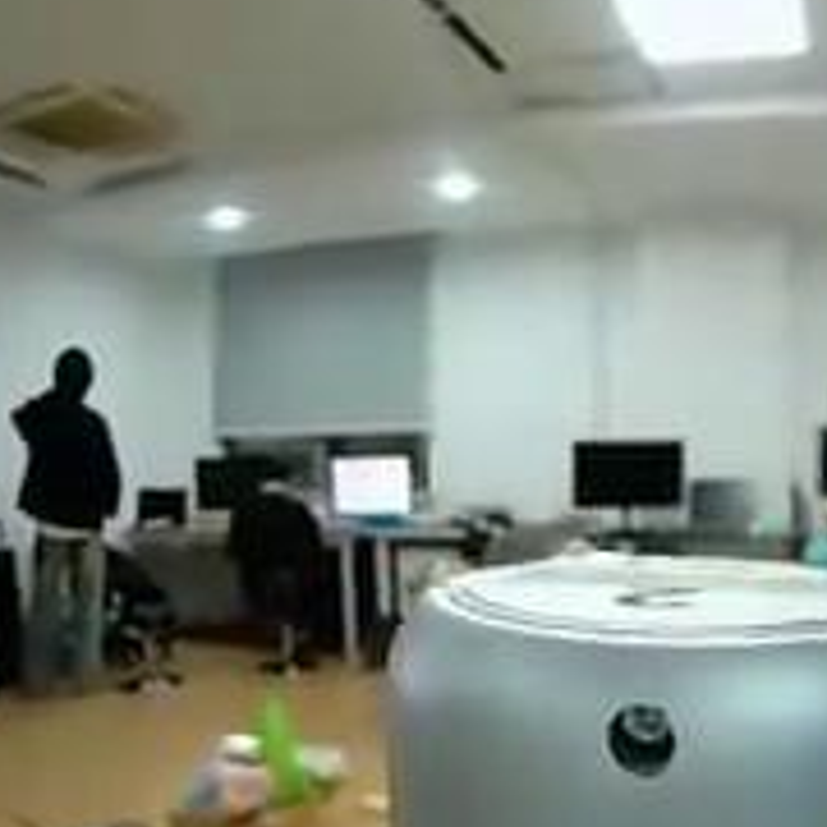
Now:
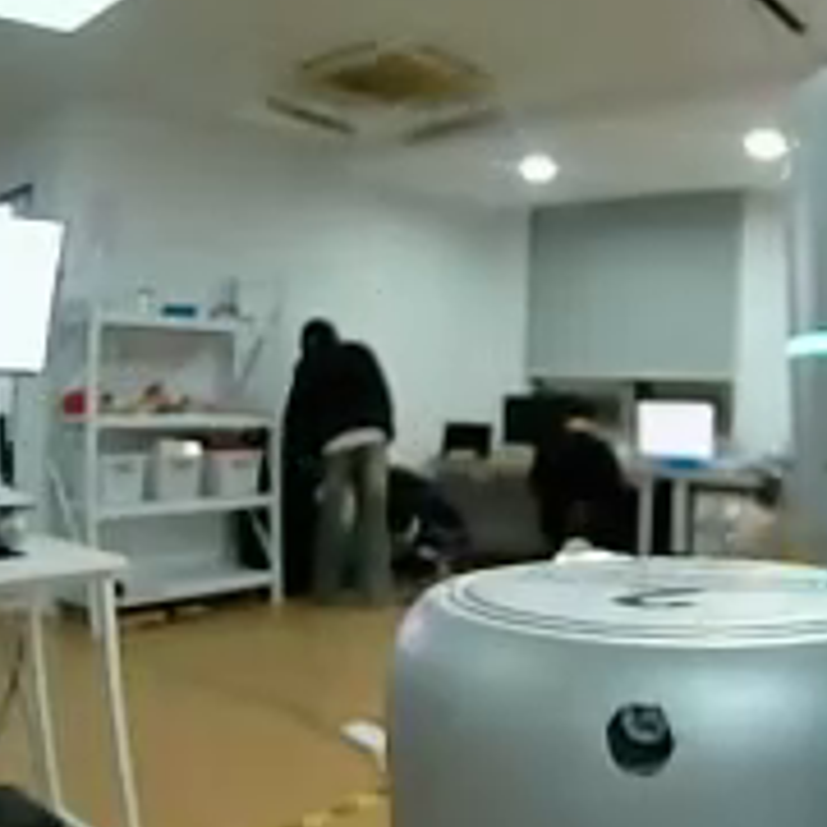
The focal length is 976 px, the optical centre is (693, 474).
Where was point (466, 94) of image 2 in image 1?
[157, 141]
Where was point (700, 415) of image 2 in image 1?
[396, 469]
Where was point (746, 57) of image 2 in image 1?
[443, 97]
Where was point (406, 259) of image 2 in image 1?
[95, 319]
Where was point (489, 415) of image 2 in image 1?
[181, 480]
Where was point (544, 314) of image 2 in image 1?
[233, 371]
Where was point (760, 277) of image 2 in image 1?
[453, 324]
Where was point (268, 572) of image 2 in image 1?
out of view
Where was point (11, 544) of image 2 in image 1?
out of view
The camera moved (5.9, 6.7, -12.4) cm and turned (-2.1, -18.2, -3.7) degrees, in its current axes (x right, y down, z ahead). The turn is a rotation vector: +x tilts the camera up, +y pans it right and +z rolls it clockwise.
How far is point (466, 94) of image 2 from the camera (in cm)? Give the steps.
Same point in image 1: (157, 141)
Lens distortion: too large to triangulate
Depth by eye ≈ 435.4 cm
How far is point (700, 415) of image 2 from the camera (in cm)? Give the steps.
Same point in image 1: (396, 469)
Lens distortion: too large to triangulate
Depth by eye ≈ 582.5 cm
